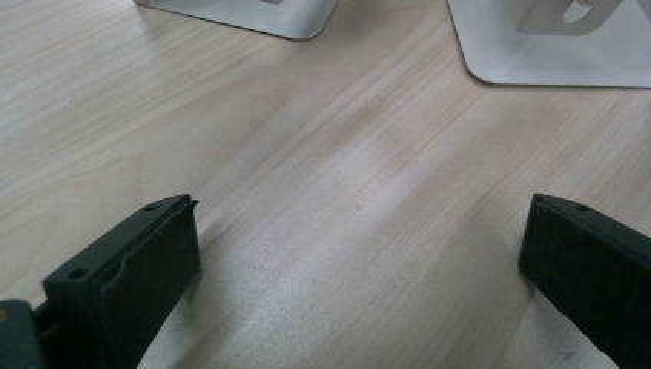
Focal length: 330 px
| the spot at (584,76) distance from viewpoint (inches) | 5.0 |
| closer one (the spot at (313,166), the spot at (309,54)) | spot at (313,166) |
| range to the spot at (217,82) (inches) | 5.0 |
